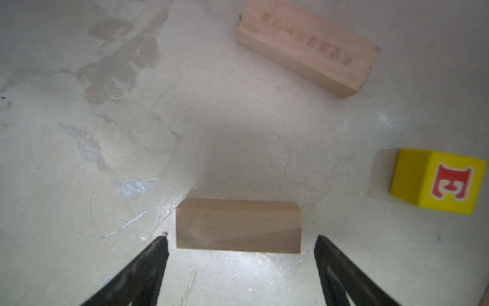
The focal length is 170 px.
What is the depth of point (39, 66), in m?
0.114
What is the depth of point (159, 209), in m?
0.119
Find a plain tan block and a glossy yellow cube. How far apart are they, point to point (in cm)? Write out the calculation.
Plain tan block: pixel (216, 224), depth ≈ 10.2 cm
Glossy yellow cube: pixel (437, 181), depth ≈ 9.0 cm
Offset in the image plane ≈ 12.0 cm
Depth offset = 10.2 - 9.0 = 1.2 cm
Distance = √(offset in the image plane² + depth offset²) = √(12.0² + 1.2²) = 12.1 cm
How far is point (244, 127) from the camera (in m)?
0.111
